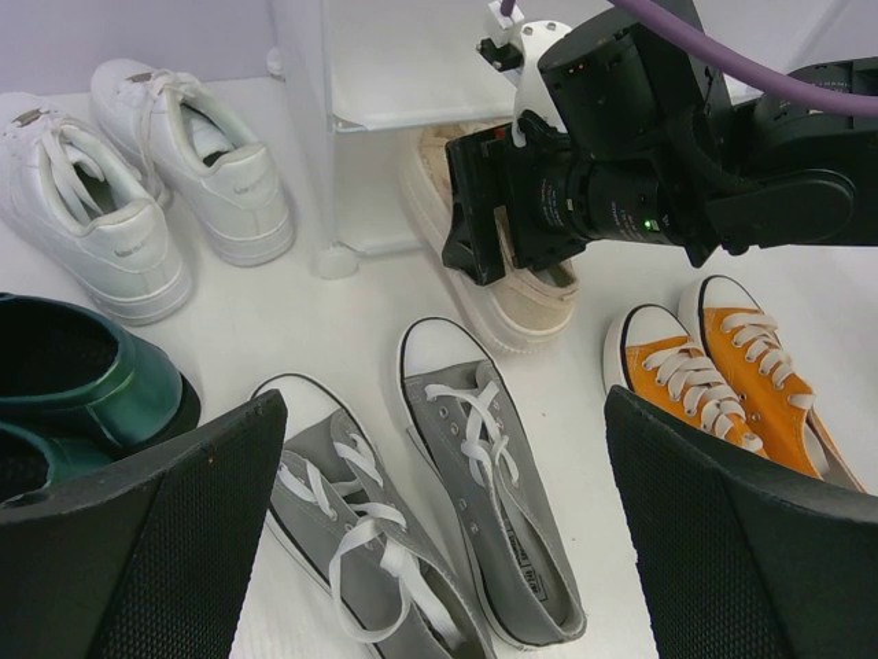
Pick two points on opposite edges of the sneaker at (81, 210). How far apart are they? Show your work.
Physical span ~ 9.6 cm
Edge pixels: (44, 252), (125, 162)
Span in the image = sqrt((125 - 44)**2 + (252 - 162)**2) = 121 px
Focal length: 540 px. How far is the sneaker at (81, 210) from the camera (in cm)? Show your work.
Depth = focal length * physical span / span in the image = 540 * 9.6 / 121 = 42.8 cm
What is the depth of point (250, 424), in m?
0.123
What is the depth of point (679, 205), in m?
0.262
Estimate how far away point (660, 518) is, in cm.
10.8
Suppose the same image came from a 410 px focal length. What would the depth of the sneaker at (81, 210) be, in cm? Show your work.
Depth = focal length * physical span / span in the image = 410 * 9.6 / 121 = 32.5 cm
